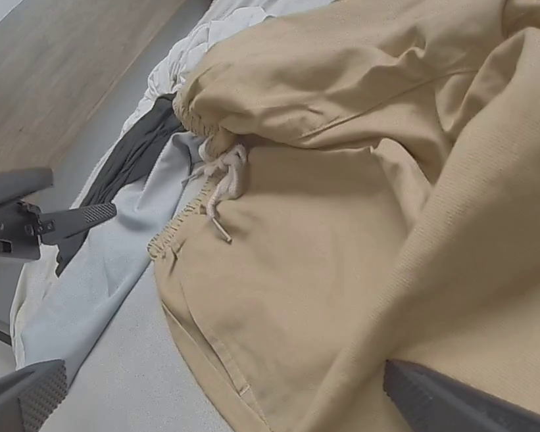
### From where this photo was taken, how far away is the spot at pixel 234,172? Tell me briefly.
The spot at pixel 234,172 sits about 0.264m away.

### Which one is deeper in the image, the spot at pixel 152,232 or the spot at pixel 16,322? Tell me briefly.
The spot at pixel 16,322 lies farther out.

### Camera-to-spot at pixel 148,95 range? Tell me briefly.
I'd estimate 0.558m.

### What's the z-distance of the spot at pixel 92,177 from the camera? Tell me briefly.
Depth: 0.717m.

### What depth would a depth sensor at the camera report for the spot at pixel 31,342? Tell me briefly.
The camera is 0.336m from the spot at pixel 31,342.

